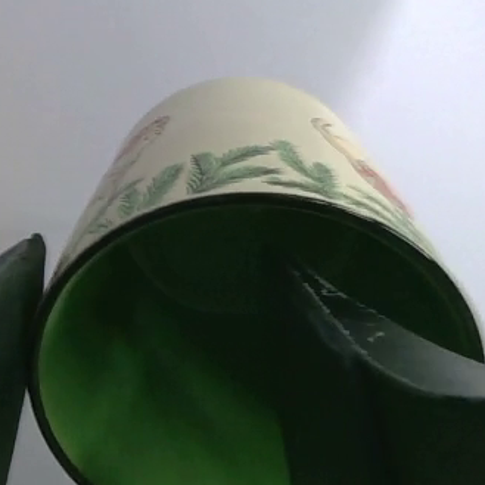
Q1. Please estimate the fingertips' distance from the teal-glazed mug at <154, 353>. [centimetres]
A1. That's about 4.6 centimetres.

